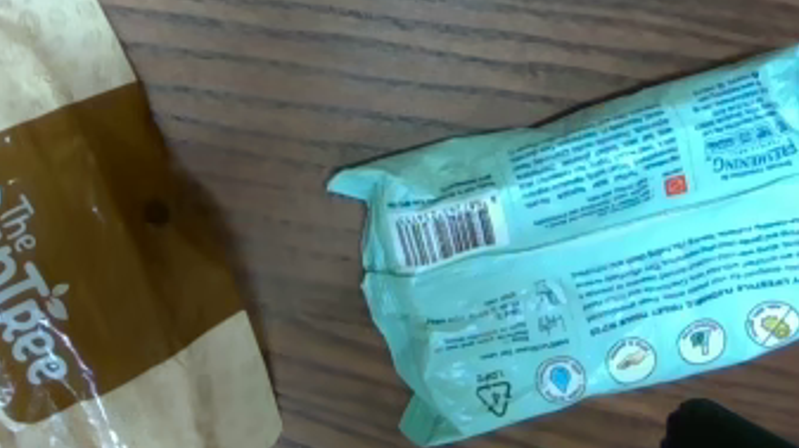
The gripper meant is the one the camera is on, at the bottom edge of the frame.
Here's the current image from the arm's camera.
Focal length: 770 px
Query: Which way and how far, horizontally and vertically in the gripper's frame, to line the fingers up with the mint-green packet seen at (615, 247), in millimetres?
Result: Move 80mm to the right and 31mm down.
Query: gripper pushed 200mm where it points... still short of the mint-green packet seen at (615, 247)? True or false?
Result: False.
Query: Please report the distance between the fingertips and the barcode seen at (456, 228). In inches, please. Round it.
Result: About 4in from the barcode seen at (456, 228).
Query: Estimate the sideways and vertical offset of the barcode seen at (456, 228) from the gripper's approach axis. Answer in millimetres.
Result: Shift 40mm to the right and 26mm down.
